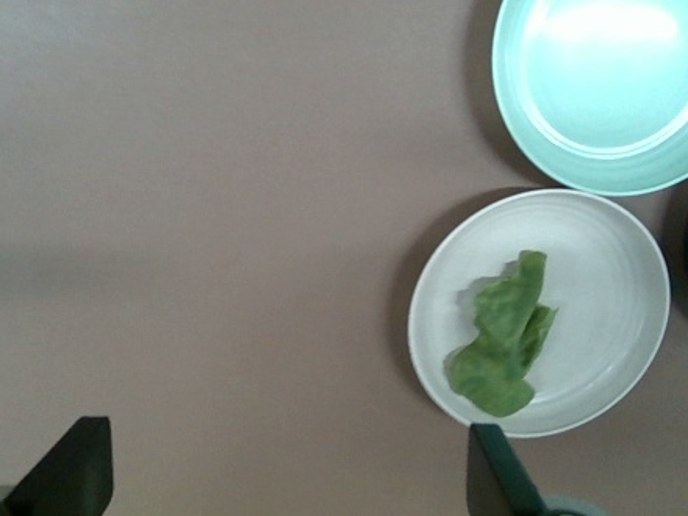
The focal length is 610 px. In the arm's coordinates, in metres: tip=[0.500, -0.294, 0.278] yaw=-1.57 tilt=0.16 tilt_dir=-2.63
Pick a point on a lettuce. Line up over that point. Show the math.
Lettuce: at (504, 336)
Going straight down, the gripper lands at: (282, 221)
Gap right in the picture: about 0.154 m
Gap up in the picture: about -0.080 m
Picture right, in the arm's axes = (cos(yaw), sin(yaw)) = (cos(-1.57), sin(-1.57)) = (0.001, -1.000)
Picture up, in the arm's axes = (-sin(yaw), cos(yaw)) = (1.000, 0.001)
Move = gap right * picture right + gap up * picture up = 0.154 * (0.001, -1.000) + (-0.080) * (1.000, 0.001) = (-0.080, -0.154) m
Target = tip + move = (0.500, -0.294) + (-0.080, -0.154) = (0.420, -0.448) m
Length of the move = sqrt((-0.080)^2 + (-0.154)^2) = 0.174 m
Lined up before the move (within 0.02 m)? 0.174 >= 0.02, so no
